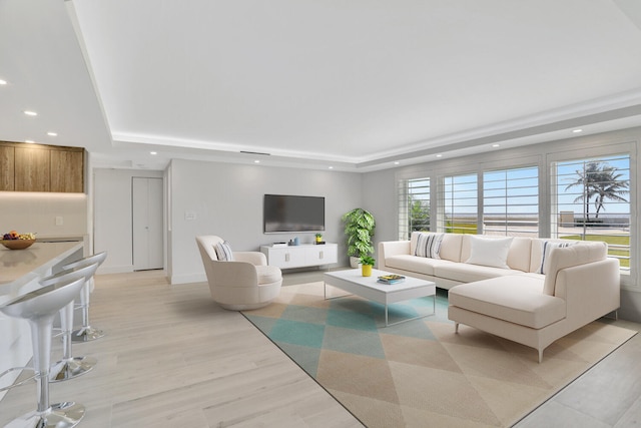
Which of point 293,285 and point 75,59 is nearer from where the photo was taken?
point 75,59

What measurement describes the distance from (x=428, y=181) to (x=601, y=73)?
3.55 m

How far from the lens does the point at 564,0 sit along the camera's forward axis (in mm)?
1910

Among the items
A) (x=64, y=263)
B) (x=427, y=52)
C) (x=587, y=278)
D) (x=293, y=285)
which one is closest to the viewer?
(x=427, y=52)

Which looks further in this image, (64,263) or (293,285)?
(293,285)

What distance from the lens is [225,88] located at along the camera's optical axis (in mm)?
3260

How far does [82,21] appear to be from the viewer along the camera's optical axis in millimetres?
2084

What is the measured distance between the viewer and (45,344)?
186 cm

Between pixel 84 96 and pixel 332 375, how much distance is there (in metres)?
3.11

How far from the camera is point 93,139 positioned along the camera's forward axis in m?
4.37

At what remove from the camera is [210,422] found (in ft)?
6.46

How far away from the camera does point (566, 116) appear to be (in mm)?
4062

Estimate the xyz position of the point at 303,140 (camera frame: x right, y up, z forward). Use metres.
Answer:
(-0.29, 1.27, 5.58)

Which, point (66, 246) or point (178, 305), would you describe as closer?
point (66, 246)

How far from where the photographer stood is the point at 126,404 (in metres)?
2.16

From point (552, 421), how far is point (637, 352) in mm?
1755

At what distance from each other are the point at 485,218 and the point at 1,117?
6.48 metres

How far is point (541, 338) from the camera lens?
2.72m

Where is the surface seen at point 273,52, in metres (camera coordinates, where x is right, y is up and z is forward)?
(-0.37, 1.28, 2.55)

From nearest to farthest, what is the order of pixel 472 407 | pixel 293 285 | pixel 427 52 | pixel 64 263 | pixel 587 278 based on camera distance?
1. pixel 472 407
2. pixel 427 52
3. pixel 587 278
4. pixel 64 263
5. pixel 293 285

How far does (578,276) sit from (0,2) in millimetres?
4574

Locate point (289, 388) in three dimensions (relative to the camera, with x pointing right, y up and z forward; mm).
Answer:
(-222, -1266, 2330)

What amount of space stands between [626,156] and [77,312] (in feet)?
22.9
